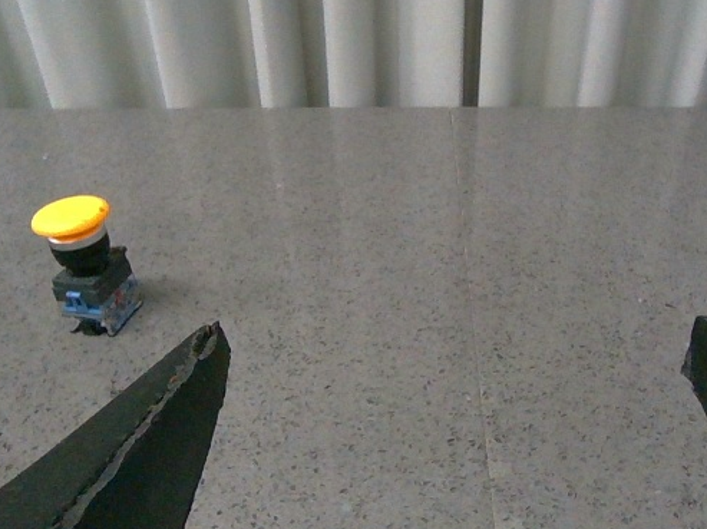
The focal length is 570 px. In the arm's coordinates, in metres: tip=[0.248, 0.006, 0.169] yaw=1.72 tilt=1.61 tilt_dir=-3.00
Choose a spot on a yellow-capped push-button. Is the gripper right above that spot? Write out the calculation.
Yellow-capped push-button: pixel (70, 218)
Spot straight below the gripper: below the image
Error right in the image: about -0.182 m
Error up in the image: about 0.185 m
Image right, in the arm's axes = (cos(yaw), sin(yaw)) = (cos(1.72), sin(1.72)) = (-0.149, 0.989)
Image up, in the arm's axes = (-sin(yaw), cos(yaw)) = (-0.989, -0.149)
Move = error right * image right + error up * image up = -0.182 * (-0.149, 0.989) + 0.185 * (-0.989, -0.149) = (-0.156, -0.208) m
Target = tip + move = (0.248, 0.006) + (-0.156, -0.208) = (0.092, -0.202) m
Distance to move = sqrt((-0.156)^2 + (-0.208)^2) = 0.260 m
Lined up (within 0.02 m)? 0.260 >= 0.02, so no
